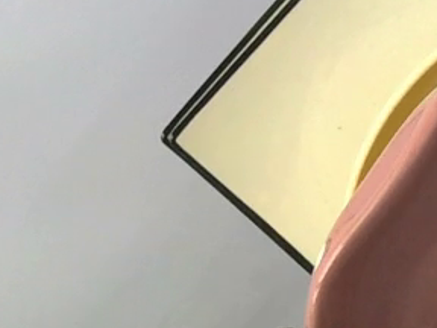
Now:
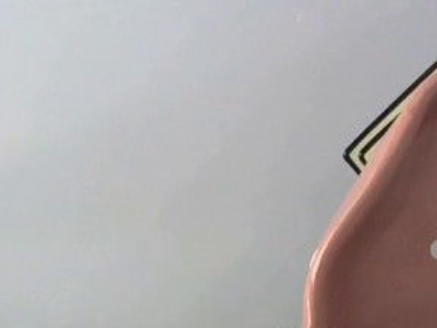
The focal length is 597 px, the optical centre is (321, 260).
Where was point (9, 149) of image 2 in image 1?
out of view
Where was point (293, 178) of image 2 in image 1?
hidden
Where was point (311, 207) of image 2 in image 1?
hidden
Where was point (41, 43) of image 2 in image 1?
out of view
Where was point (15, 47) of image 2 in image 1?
out of view
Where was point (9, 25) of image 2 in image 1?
out of view
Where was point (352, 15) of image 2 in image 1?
out of view
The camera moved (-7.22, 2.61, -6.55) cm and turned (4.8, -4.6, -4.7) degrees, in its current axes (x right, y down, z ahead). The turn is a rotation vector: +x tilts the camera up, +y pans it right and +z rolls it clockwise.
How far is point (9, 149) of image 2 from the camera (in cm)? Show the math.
In image 1: out of view, so can't triangulate
Estimated depth ≈ 81.7 cm
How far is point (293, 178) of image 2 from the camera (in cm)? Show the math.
In image 1: hidden, so can't triangulate
Estimated depth ≈ 90.6 cm
